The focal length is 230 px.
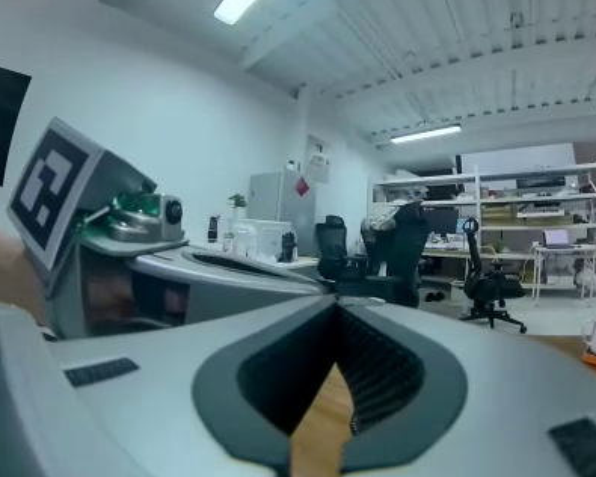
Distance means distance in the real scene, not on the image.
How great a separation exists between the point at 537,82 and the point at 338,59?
2488mm

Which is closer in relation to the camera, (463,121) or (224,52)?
(224,52)

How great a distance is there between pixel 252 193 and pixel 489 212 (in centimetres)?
310.1

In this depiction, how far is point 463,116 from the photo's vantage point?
8.376 feet

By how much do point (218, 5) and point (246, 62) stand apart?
0.99 meters

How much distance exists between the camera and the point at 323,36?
1.63m

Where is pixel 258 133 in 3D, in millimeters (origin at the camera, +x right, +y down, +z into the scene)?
(-475, -1159, 2395)

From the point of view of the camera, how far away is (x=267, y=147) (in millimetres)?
2486

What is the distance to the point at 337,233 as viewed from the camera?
280.0cm

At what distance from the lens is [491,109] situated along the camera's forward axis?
216.2 cm

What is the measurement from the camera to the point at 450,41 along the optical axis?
130.0 centimetres

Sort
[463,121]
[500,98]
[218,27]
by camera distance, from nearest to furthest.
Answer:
[218,27] < [500,98] < [463,121]

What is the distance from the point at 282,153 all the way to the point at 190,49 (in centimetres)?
154.7

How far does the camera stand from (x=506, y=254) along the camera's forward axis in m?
2.31

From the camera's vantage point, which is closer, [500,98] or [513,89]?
[513,89]

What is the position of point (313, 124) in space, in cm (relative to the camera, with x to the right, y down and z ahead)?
(16.1, -142.3, 261.7)

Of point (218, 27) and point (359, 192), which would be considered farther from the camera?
point (359, 192)

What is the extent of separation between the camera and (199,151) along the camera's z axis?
202.8 centimetres

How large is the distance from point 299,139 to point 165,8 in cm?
203.3

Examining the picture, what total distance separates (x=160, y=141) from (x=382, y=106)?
2.83 metres

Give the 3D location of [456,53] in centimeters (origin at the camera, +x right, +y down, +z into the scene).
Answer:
(156.3, -179.5, 142.8)

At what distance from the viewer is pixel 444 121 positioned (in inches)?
109.78

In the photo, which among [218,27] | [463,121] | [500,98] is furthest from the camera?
[463,121]
